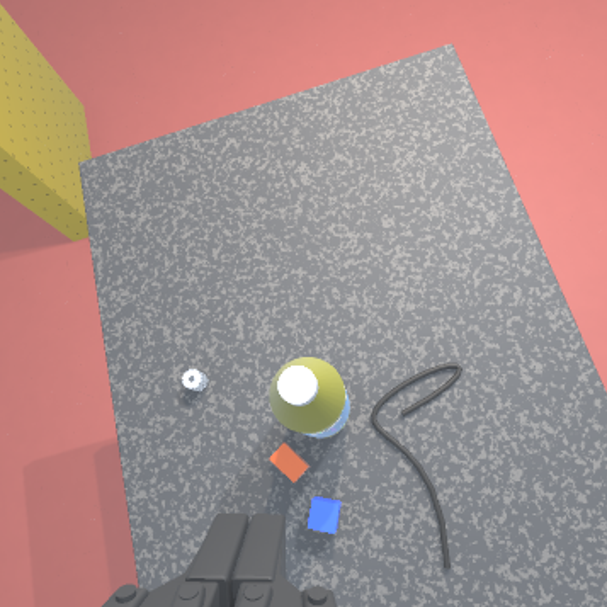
Question: to get to the bottle, which way does the gripper go and how far on each axis
Give it in m.
Answer: right by 0.008 m / up by 0.008 m / forward by 0.180 m

Question: Which direction, left or right, aligns the end effector with the gear?
Answer: left

Question: Along the gripper's pointing direction, how far is the fingertip plane from the block at pixel (289, 463)? Give it in m.
Answer: about 0.303 m

Question: How far across, left or right, is the block at pixel (323, 514) from the jaws? Give it in m.
Answer: right by 0.024 m

Question: The gripper needs to line up with pixel (357, 422); what side-to-side move does that take? Give it in m.
Answer: right by 0.063 m

Question: To grab pixel (463, 376), do I steer left or right?
Answer: right

Question: The block at pixel (323, 514): how far in front of the fingers, along the direction the hand points? Give it in m.
Answer: about 0.266 m

